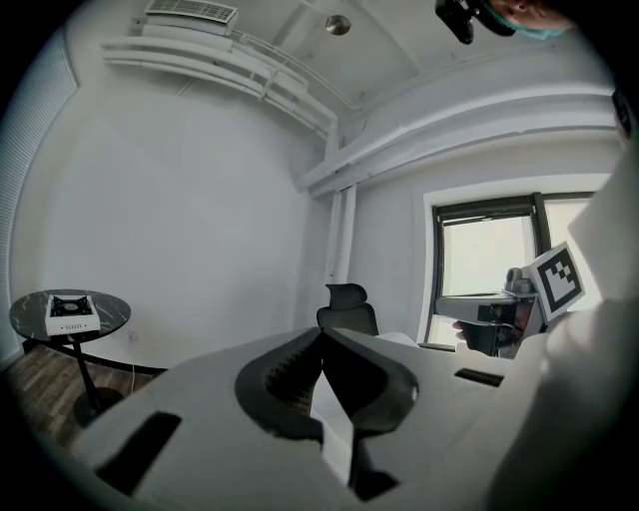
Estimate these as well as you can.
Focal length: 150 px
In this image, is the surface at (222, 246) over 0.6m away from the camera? yes
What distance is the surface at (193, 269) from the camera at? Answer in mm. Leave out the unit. 1034
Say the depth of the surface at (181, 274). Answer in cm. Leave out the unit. 97.0
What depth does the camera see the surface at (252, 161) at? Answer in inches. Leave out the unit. 52.8
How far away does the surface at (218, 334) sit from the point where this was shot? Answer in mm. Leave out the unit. 1125
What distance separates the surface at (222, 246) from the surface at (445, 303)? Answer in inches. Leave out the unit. 57.4
